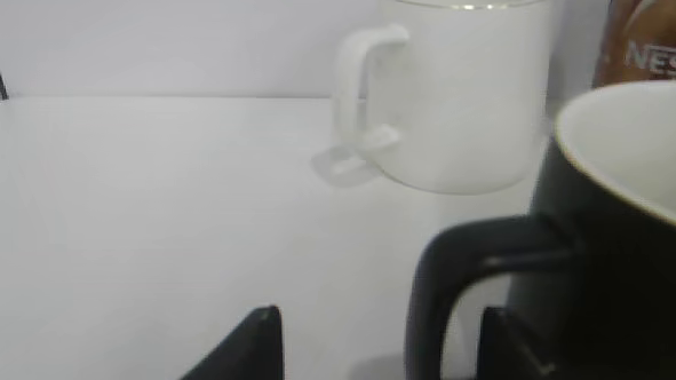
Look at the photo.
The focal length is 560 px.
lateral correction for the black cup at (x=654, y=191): Right.
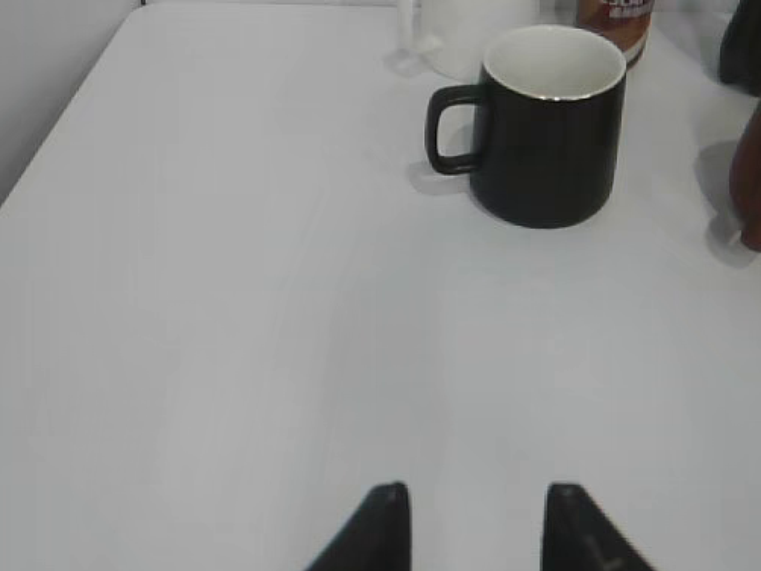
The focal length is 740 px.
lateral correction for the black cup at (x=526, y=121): Right.
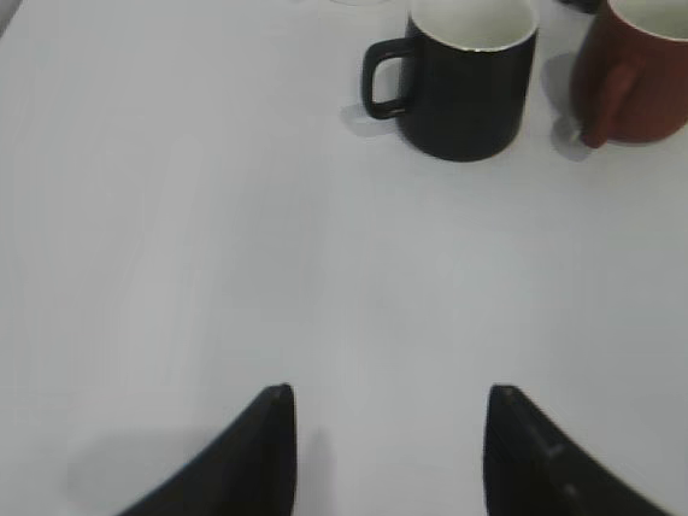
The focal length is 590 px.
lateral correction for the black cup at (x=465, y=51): Right.
